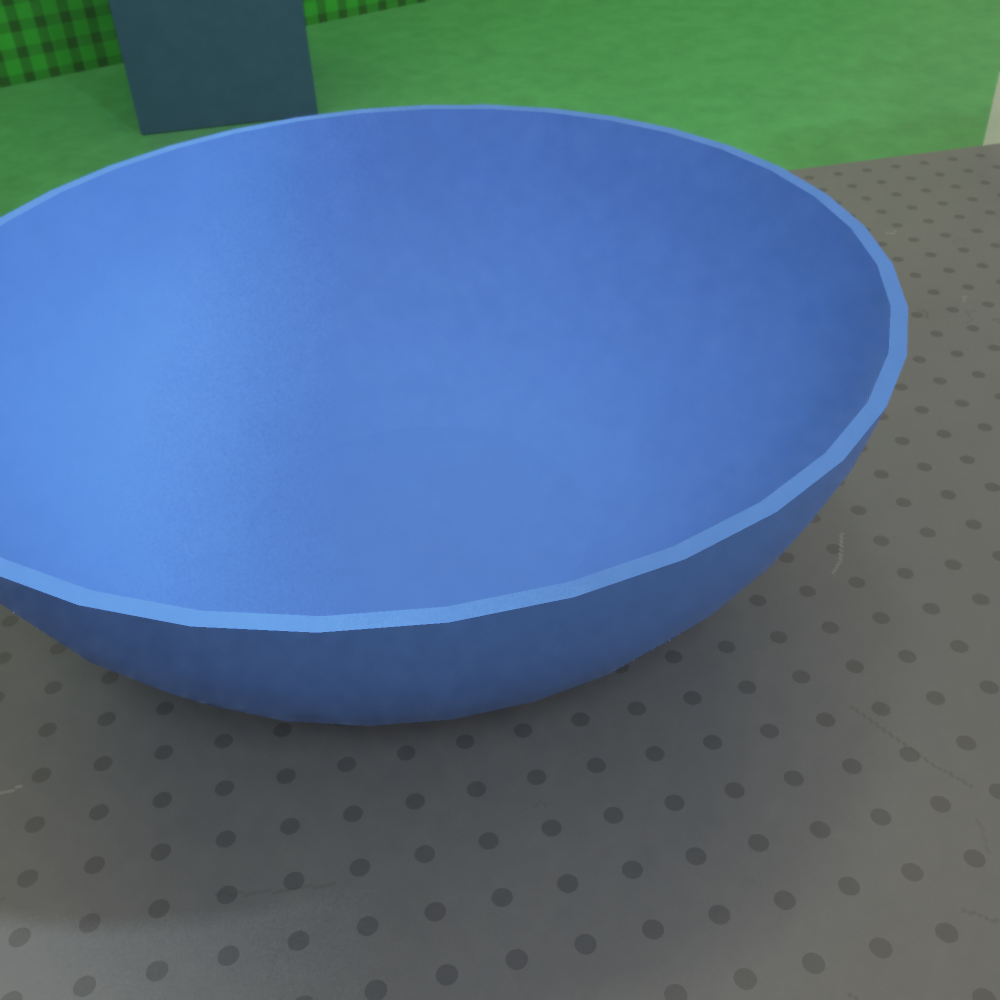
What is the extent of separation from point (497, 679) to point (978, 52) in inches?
111.31

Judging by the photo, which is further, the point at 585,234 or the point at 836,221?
the point at 585,234

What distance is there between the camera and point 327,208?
0.300 metres

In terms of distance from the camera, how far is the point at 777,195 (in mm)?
253

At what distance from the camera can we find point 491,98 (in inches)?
96.80

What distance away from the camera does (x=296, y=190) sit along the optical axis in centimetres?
29.7

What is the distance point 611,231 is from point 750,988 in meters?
0.184

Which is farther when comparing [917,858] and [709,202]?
[709,202]

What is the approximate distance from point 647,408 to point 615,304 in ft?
0.104

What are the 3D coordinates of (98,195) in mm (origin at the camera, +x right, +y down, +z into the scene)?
(-95, -72, 269)

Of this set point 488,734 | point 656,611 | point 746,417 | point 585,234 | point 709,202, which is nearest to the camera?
point 656,611

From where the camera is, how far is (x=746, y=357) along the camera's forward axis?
0.257m

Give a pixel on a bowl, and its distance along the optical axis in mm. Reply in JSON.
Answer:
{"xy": [422, 402], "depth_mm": 296}

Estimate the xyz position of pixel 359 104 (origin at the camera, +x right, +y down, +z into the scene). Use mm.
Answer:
(-306, -860, 2464)

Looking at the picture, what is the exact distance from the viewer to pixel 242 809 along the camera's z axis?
0.673ft

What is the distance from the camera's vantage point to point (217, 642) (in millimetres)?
150

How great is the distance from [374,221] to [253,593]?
0.113 m

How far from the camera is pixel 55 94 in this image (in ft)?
8.537
